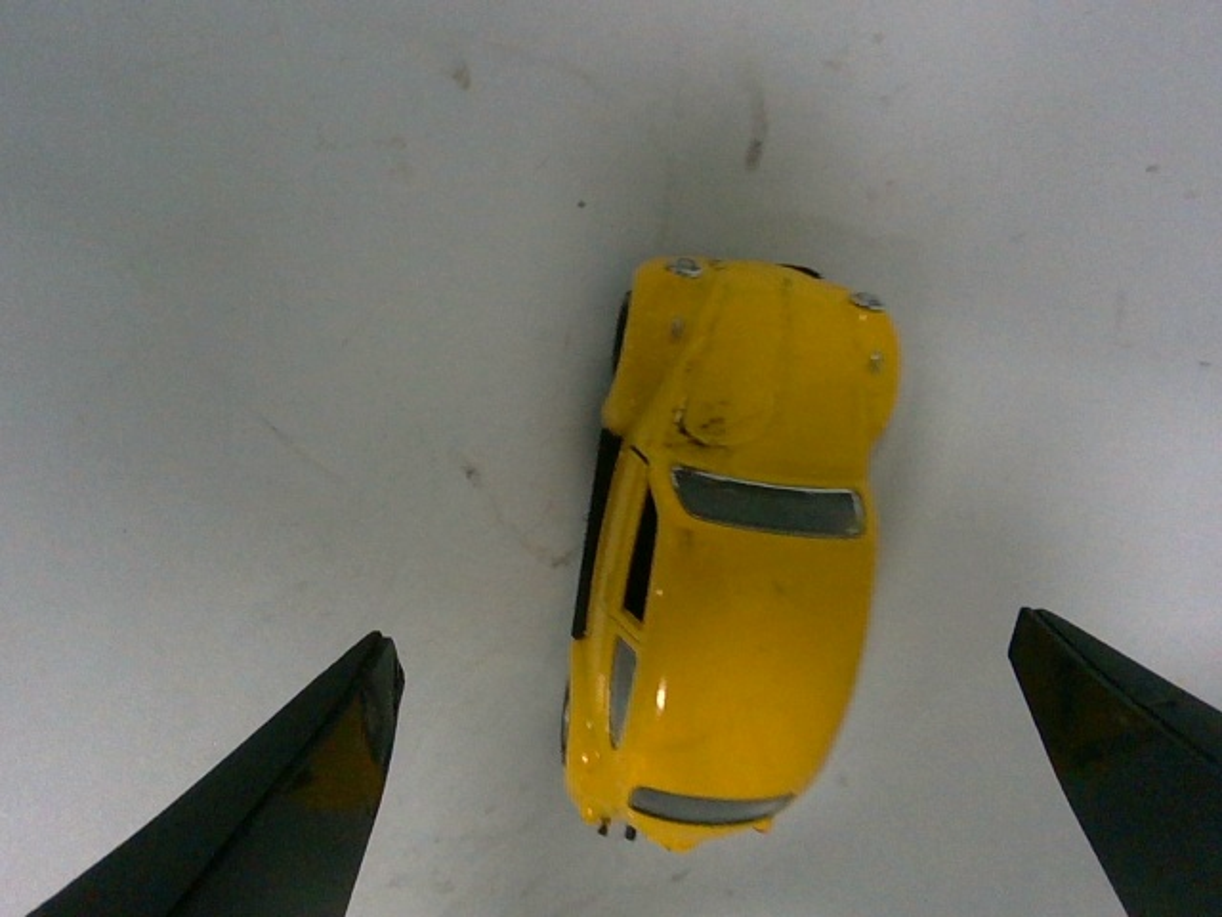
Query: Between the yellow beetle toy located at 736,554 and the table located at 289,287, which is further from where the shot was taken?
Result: table
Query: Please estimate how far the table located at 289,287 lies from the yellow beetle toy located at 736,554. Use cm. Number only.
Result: 8.7
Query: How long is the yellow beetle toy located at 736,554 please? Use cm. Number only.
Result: 9.2
